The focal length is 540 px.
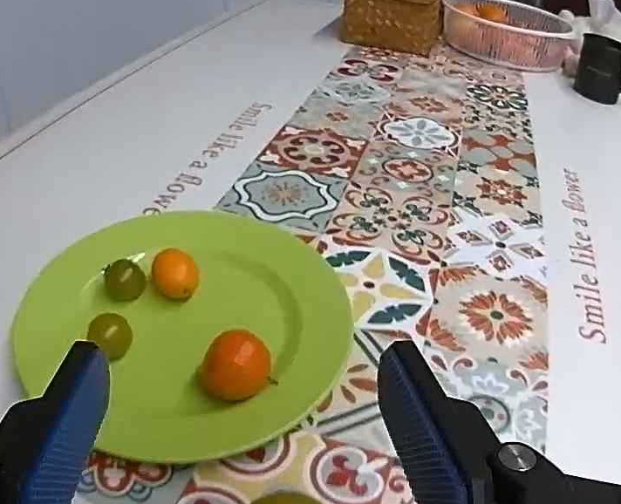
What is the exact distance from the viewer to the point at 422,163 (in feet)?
1.811

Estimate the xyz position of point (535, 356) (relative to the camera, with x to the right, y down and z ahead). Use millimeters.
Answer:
(159, 75, 352)

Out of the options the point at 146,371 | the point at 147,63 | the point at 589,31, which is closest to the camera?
the point at 146,371

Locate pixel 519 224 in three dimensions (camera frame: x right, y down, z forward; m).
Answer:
(0.196, -0.022, 0.477)

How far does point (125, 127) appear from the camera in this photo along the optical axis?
1.896 feet

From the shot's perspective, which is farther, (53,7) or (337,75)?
(53,7)

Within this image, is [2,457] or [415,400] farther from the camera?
[415,400]

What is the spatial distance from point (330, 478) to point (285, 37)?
0.774 m

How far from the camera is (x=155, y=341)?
33.6cm

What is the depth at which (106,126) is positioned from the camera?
1.904 ft

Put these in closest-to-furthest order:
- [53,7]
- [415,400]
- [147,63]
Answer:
[415,400]
[147,63]
[53,7]

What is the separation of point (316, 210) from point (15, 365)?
0.910 ft

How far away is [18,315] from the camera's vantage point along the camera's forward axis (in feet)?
1.035

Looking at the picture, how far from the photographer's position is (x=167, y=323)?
34.8 centimetres

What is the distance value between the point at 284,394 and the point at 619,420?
0.740 feet

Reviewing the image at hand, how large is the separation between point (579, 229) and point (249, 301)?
324 millimetres

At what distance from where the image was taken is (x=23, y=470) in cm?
7.3

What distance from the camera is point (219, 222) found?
0.415 meters

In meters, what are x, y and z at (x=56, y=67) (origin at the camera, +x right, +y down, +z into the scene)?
(-0.639, -0.465, 1.198)

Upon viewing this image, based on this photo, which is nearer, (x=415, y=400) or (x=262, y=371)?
(x=415, y=400)

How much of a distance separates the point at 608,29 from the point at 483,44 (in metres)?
0.260

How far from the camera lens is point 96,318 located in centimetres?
31.4

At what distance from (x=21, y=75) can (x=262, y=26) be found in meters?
0.618
